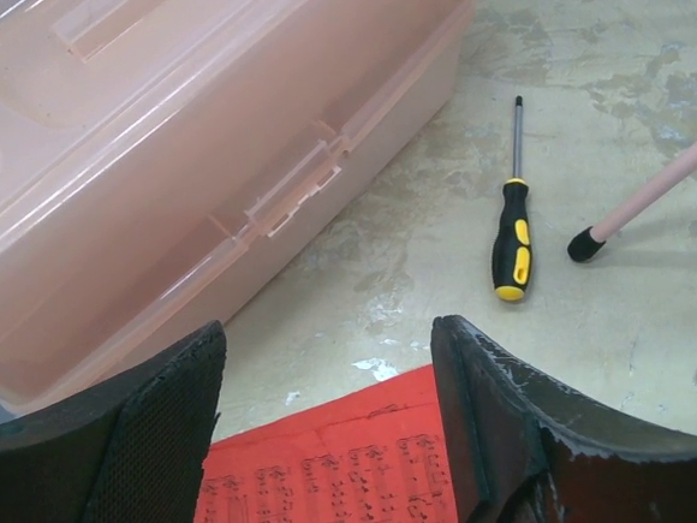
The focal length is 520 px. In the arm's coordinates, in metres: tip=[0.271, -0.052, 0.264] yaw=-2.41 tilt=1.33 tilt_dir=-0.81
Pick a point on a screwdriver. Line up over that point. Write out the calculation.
Screwdriver: at (513, 249)
Where the gripper would land: (398, 439)
Gap right in the image ≈ 0.092 m
Gap up in the image ≈ 0.128 m
Image right, in the arm's axes = (cos(yaw), sin(yaw)) = (cos(-2.41), sin(-2.41)) = (-0.744, -0.668)
Image up, in the arm's axes = (-sin(yaw), cos(yaw)) = (0.668, -0.744)
Move = gap right * image right + gap up * image up = 0.092 * (-0.744, -0.668) + 0.128 * (0.668, -0.744) = (0.017, -0.157) m
New position = tip + move = (0.271, -0.052) + (0.017, -0.157) = (0.288, -0.209) m
Distance to move = sqrt(0.017^2 + (-0.157)^2) = 0.158 m
Lined up already (within 0.02 m)? 0.158 >= 0.02, so no
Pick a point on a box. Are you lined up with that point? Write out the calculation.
Box: at (131, 120)
Where the gripper would land: (398, 439)
Gap right in the image ≈ -0.115 m
Gap up in the image ≈ 0.126 m
Image right, in the arm's axes = (cos(yaw), sin(yaw)) = (cos(-2.41), sin(-2.41)) = (-0.744, -0.668)
Image up, in the arm's axes = (-sin(yaw), cos(yaw)) = (0.668, -0.744)
Move = gap right * image right + gap up * image up = -0.115 * (-0.744, -0.668) + 0.126 * (0.668, -0.744) = (0.170, -0.017) m
New position = tip + move = (0.271, -0.052) + (0.170, -0.017) = (0.441, -0.069) m
Distance to move = sqrt(0.170^2 + (-0.017)^2) = 0.171 m
Lined up (within 0.02 m)? 0.171 >= 0.02, so no
